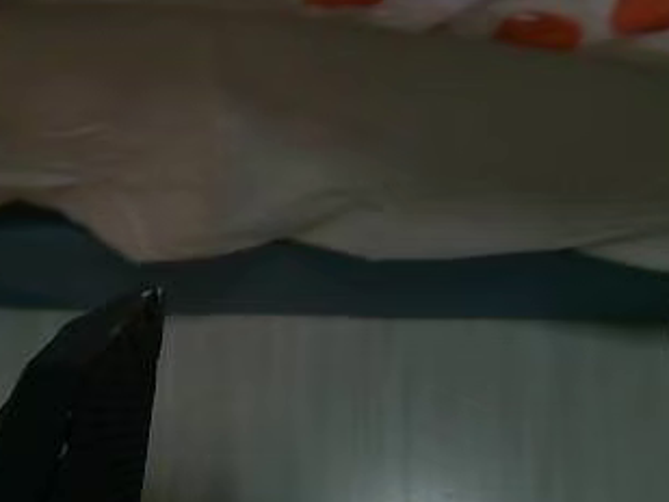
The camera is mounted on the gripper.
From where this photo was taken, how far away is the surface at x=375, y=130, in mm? 433mm.
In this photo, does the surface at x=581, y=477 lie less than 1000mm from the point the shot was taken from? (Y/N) Y.
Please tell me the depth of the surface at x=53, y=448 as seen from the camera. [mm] 78mm.
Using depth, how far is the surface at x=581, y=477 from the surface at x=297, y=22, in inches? 20.8in.
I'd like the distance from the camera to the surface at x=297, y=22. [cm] 34.0cm.
